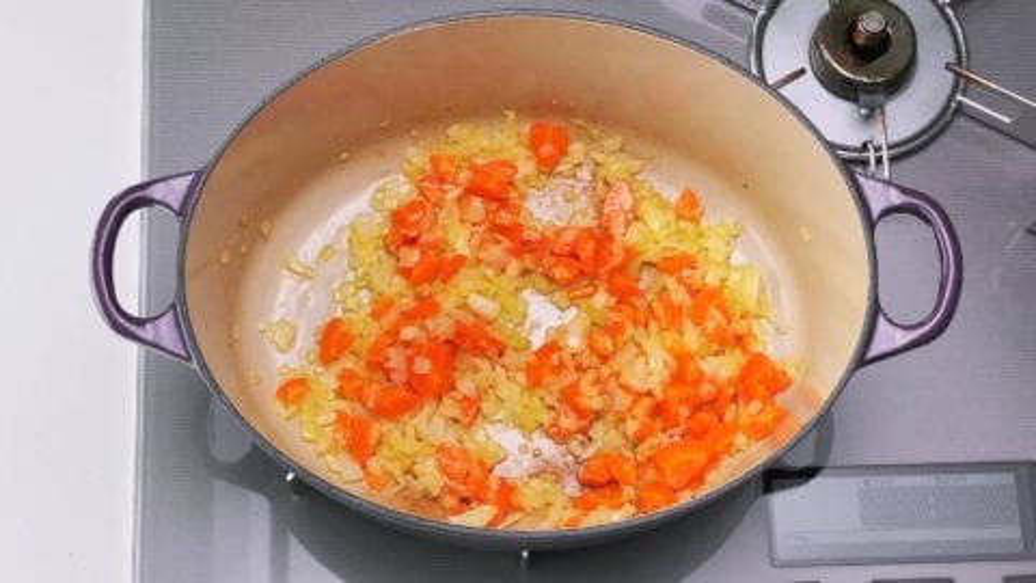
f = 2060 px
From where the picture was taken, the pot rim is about 33.1 inches away.
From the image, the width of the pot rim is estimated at 11.1 inches.
